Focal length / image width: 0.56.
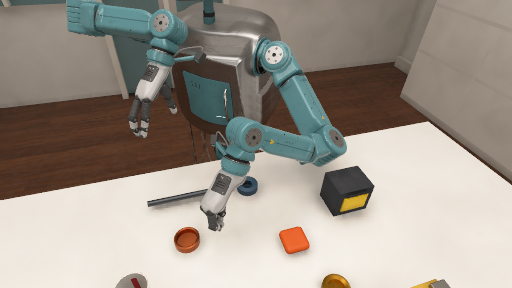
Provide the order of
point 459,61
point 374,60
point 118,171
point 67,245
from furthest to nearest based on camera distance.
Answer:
point 374,60, point 459,61, point 118,171, point 67,245

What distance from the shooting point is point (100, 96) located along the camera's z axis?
2.816 metres

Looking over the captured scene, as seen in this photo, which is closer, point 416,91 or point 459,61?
point 459,61

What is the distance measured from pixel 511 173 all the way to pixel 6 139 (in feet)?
12.364

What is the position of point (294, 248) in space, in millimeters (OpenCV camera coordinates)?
(89, 242, 677)

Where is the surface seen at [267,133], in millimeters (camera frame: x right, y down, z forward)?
(25, -23, 628)

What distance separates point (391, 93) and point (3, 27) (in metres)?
3.453

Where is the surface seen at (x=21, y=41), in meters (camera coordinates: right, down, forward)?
(-1.884, -0.824, 2.352)

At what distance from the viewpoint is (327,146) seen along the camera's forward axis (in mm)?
756

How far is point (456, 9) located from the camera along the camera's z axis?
7.394 ft

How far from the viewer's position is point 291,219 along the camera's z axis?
2.505 ft

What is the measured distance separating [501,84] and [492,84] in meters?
0.060

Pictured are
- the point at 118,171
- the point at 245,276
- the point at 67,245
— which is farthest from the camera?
the point at 118,171

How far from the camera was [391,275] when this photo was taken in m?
0.654

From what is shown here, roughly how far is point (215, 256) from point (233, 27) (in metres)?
0.650

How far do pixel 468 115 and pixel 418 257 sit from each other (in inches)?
83.66

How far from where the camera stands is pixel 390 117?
2.672 m

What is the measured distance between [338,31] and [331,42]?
0.129 m

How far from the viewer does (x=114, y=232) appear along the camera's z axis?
719 millimetres

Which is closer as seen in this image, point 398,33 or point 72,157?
point 72,157

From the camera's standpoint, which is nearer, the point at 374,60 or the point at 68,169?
the point at 68,169

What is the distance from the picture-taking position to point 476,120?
225.1 centimetres

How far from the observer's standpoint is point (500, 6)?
6.438 ft
